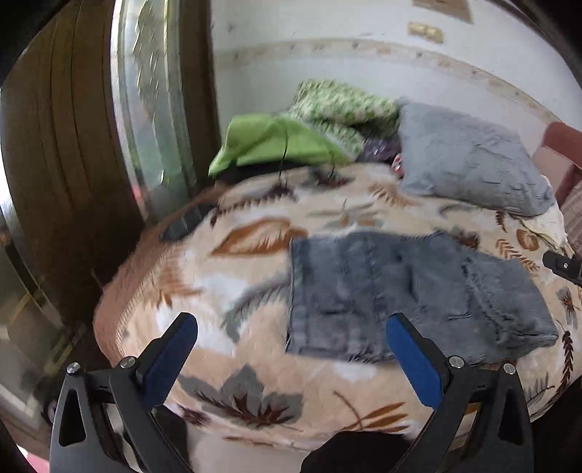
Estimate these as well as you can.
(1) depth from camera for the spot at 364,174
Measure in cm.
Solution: about 62.3 centimeters
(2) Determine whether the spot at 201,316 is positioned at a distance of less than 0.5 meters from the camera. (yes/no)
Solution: yes
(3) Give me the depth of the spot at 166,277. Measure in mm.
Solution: about 299 millimeters
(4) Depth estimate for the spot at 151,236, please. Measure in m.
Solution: about 0.398 meters
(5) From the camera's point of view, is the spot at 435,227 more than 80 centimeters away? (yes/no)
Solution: no
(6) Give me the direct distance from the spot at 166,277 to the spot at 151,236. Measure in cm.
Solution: about 15.7 centimeters
